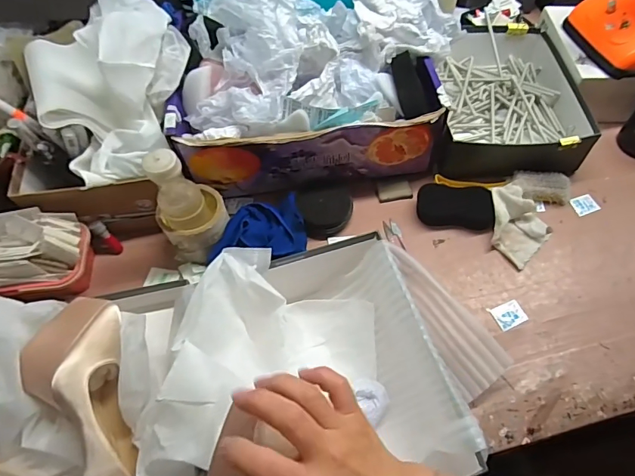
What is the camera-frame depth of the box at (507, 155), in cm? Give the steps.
Opposite edges: (443, 135), (600, 134)
Actual span parallel to the image plane ≈ 29.5 cm
Apparent span = √((600 - 443)² + (135 - 134)²) = 157 px
Focal length ≈ 430 px
Distance = focal length · actual span / apparent span = 430 · 29.5 / 157 = 80.8 cm
